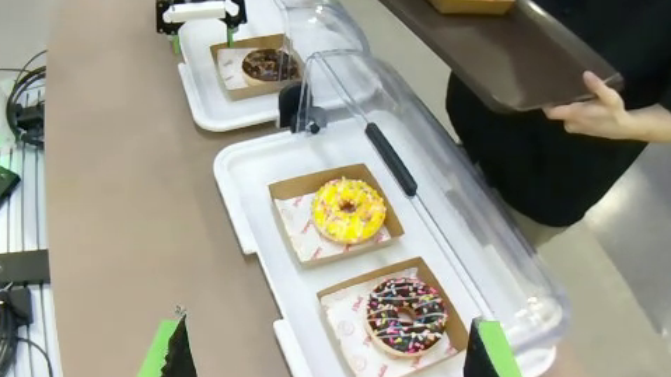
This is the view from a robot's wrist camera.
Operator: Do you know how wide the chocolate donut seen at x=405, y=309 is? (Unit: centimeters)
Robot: 9.1 cm
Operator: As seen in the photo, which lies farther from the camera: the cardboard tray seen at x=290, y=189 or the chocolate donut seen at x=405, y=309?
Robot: the cardboard tray
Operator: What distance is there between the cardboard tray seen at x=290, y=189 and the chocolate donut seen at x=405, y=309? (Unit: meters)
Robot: 0.226 m
